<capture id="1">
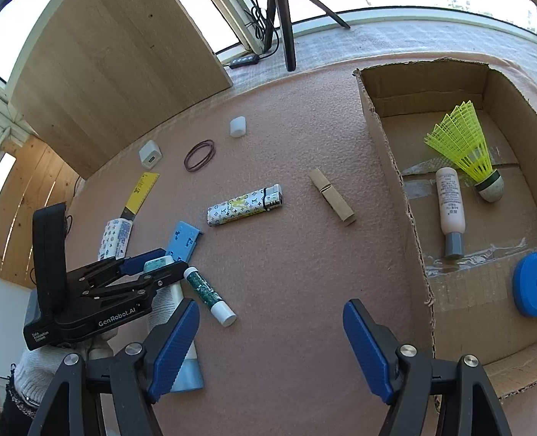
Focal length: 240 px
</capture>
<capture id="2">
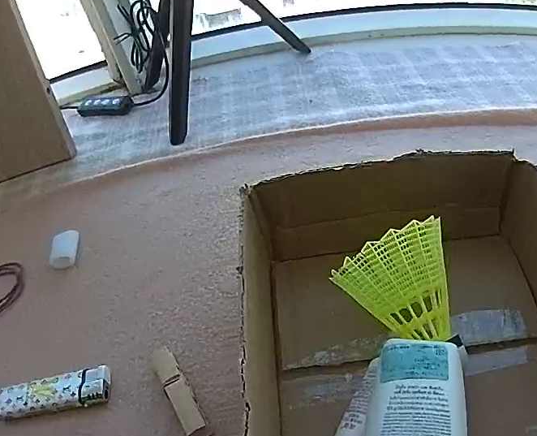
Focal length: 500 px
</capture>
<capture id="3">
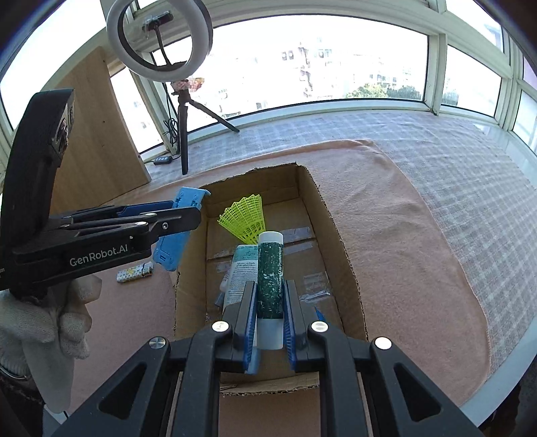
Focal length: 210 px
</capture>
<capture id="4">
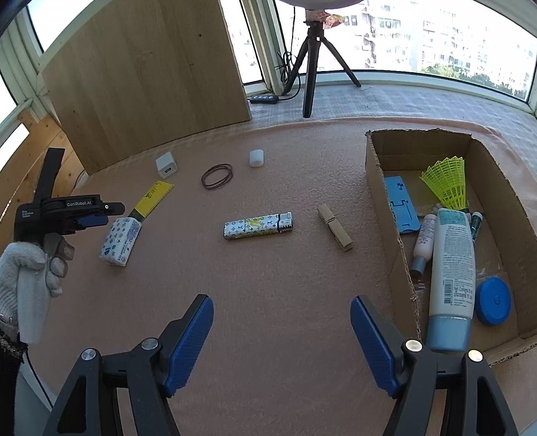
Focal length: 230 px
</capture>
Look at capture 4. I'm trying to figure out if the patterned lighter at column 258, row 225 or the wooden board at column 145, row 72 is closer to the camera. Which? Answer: The patterned lighter
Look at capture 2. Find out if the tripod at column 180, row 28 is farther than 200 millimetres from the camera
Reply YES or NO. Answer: YES
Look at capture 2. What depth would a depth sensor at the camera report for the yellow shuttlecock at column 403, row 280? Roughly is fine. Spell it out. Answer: Two hundred thirty-five millimetres
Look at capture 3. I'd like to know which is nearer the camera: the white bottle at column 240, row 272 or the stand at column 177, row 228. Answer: The stand
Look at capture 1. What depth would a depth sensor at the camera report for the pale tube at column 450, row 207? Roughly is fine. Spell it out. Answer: One hundred thirty-five millimetres
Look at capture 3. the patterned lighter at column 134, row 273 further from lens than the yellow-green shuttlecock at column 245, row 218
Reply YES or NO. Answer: YES
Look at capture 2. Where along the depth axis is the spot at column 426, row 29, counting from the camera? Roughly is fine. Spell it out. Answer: Five hundred thirty-eight millimetres
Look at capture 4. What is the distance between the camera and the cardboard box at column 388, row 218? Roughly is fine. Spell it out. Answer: One hundred eighty-six millimetres
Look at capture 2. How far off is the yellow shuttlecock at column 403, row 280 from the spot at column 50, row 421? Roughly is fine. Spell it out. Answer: Two hundred twenty millimetres
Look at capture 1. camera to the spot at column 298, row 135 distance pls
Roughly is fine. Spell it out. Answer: Two hundred fifty-three millimetres
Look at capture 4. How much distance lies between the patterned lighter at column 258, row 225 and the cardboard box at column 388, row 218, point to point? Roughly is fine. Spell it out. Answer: One hundred forty-two millimetres
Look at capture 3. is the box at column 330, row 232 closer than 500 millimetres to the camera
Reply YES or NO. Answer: YES
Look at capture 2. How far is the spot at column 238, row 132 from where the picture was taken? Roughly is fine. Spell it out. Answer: Four hundred forty-four millimetres
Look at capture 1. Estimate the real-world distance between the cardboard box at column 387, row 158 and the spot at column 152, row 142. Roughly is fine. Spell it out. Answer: Three hundred eighty-two millimetres
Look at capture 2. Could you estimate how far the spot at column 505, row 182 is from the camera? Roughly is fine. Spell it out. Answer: Two hundred seventy-nine millimetres
